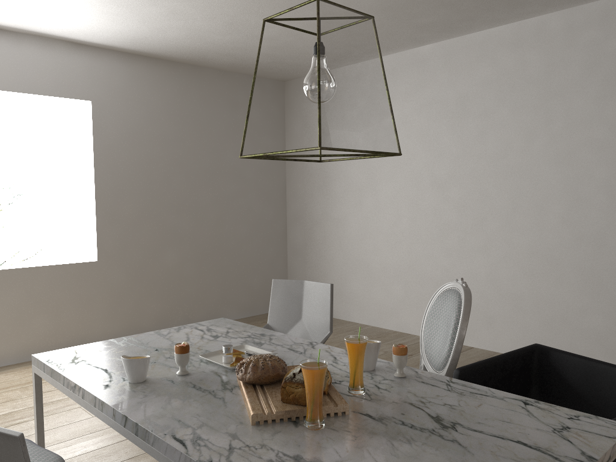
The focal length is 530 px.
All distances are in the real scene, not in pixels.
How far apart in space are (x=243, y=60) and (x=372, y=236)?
1916 mm

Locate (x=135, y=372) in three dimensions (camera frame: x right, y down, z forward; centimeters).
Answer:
(-54, 44, 167)

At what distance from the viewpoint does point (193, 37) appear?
3.99 metres

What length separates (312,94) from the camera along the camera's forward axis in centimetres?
138

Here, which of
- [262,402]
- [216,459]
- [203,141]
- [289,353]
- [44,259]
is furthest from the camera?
[203,141]

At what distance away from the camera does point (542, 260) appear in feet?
12.1

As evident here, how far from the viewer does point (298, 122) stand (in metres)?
5.40

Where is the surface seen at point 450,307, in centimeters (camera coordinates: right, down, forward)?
(56, 30, 209)

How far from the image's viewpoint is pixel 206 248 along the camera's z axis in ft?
16.2

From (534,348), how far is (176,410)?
134cm

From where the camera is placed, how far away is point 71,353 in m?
2.03

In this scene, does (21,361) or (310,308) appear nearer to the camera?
(310,308)

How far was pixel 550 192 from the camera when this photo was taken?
11.9 feet

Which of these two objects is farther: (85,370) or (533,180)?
(533,180)

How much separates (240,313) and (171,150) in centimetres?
170

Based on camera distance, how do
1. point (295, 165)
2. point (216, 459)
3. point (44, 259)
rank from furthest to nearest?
point (295, 165)
point (44, 259)
point (216, 459)

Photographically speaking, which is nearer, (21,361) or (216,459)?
(216,459)

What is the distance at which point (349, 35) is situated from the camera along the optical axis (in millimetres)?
1316

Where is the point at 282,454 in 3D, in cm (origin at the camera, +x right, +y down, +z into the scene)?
(-6, 50, 120)

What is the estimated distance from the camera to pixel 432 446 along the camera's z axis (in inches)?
48.5

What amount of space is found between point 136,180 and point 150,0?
63.9 inches

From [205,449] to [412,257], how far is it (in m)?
3.44

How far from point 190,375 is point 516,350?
1.19 meters
